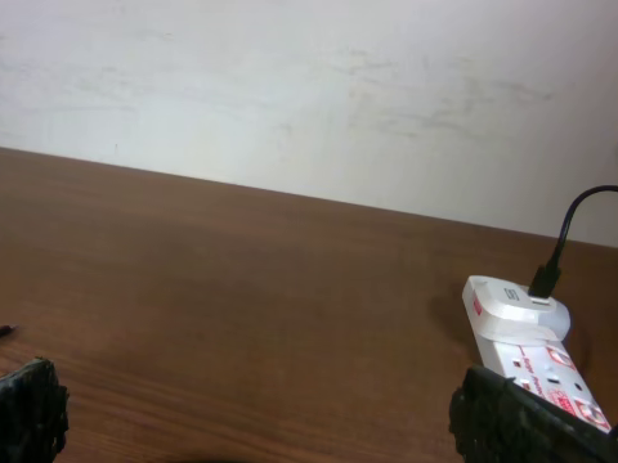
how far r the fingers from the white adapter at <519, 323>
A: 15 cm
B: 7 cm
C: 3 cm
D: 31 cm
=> D: 31 cm
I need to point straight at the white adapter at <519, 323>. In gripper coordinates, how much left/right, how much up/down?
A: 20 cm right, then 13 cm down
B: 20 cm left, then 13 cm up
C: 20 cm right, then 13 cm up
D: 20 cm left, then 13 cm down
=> A: 20 cm right, then 13 cm down
